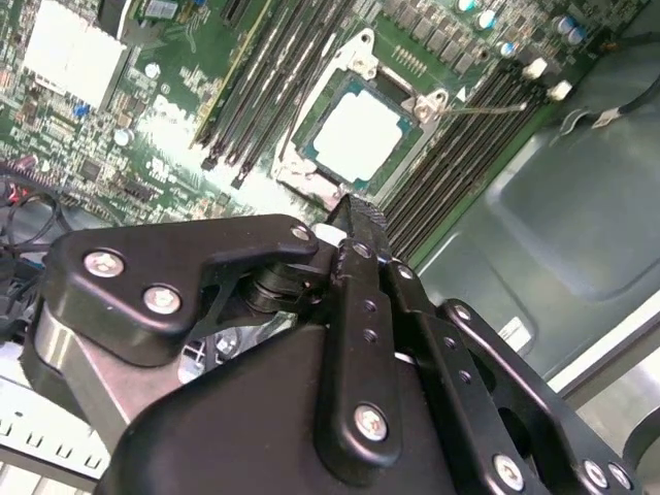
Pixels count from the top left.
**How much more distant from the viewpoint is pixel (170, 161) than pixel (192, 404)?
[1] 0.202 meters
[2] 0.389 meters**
[1]

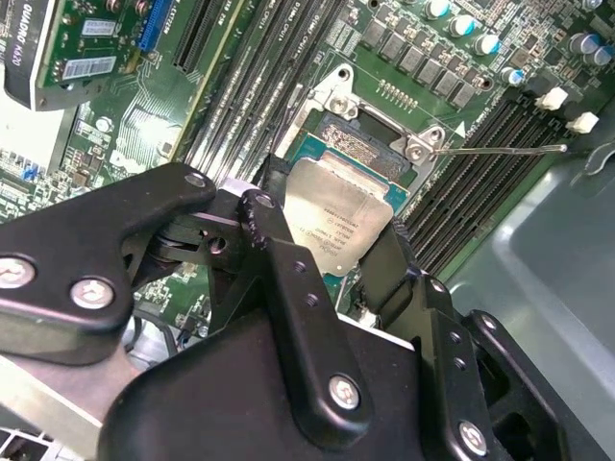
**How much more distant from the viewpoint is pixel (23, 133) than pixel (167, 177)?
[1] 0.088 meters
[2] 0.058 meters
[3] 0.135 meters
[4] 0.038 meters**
[1]

